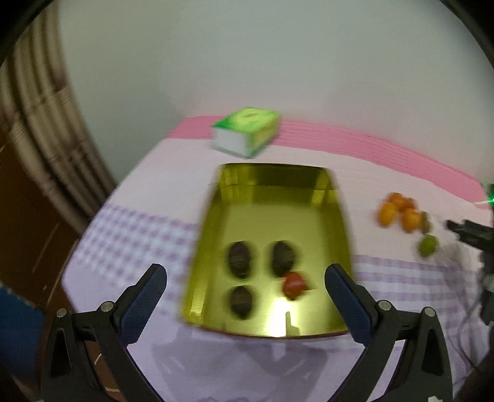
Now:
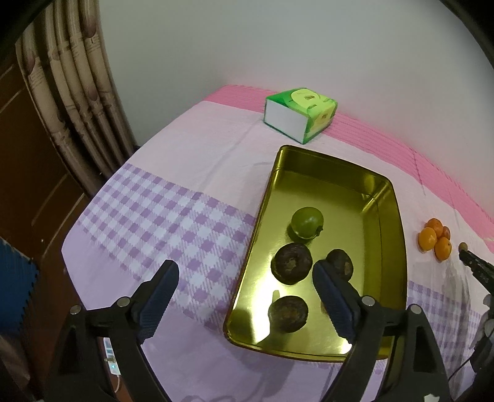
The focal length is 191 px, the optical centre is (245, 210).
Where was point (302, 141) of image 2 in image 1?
[249, 156]
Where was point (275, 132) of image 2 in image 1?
[226, 153]
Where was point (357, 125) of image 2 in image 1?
[306, 127]
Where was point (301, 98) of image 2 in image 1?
[242, 118]
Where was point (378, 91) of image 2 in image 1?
[318, 90]
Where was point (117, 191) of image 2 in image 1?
[102, 227]
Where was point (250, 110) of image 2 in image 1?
[204, 138]
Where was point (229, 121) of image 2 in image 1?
[186, 152]
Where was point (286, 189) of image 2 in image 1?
[235, 199]
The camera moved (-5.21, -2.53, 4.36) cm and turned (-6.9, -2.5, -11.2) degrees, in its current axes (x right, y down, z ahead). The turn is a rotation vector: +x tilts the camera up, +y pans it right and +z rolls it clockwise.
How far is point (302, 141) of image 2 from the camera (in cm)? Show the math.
Match in image 1: (249, 156)
Lens distortion: too large to triangulate
Estimated depth ≈ 31.3 cm
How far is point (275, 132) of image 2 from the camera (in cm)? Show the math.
Match in image 1: (226, 153)
Lens distortion: too large to triangulate
Estimated depth ≈ 33.3 cm
